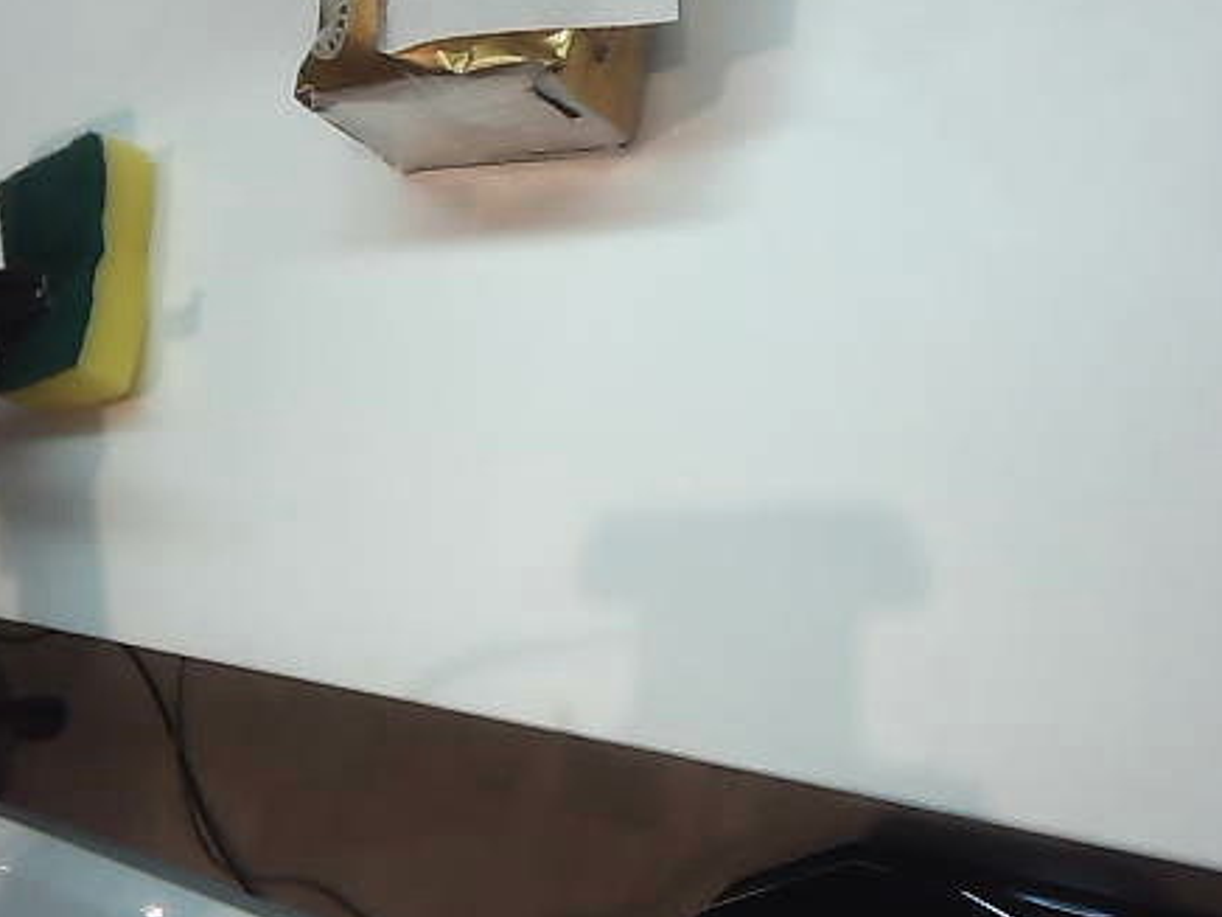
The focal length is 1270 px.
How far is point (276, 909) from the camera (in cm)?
45.8
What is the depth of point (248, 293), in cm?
48.8
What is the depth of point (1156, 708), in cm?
27.9
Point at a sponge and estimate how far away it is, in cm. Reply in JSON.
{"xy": [77, 214], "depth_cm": 51.7}
